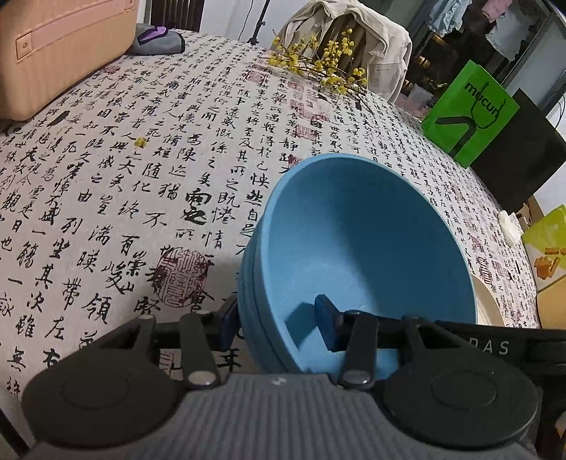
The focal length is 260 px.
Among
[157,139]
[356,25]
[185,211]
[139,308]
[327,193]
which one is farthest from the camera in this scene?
[356,25]

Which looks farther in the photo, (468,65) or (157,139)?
(468,65)

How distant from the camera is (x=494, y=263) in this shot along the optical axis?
0.428 metres

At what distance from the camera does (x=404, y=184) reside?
0.541 feet

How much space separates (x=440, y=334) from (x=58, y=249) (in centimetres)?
28.1

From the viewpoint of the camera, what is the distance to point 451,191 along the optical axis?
0.502m

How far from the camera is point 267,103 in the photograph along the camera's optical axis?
0.414m

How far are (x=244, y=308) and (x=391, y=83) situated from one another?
1393mm

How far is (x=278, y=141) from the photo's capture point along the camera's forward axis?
36.0cm

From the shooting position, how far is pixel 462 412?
0.039 meters

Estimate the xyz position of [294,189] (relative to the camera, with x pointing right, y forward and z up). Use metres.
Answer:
(0.007, 0.141, 0.025)

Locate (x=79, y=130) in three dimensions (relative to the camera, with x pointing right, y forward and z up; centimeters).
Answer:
(-26.4, 25.2, 13.9)

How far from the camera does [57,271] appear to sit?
17.0 cm

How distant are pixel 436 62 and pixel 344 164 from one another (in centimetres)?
403.3

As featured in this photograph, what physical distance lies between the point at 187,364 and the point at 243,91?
0.456m

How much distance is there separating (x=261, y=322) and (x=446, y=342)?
0.067 meters

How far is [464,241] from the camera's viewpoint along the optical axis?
0.415 m

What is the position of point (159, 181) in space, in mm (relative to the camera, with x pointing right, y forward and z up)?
(-129, 257, 57)

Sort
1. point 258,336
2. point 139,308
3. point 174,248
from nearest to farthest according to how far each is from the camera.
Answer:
point 258,336 < point 139,308 < point 174,248

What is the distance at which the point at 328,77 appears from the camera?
505 millimetres

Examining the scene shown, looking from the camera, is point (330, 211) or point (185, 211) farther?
point (185, 211)

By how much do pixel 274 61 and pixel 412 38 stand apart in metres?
1.827
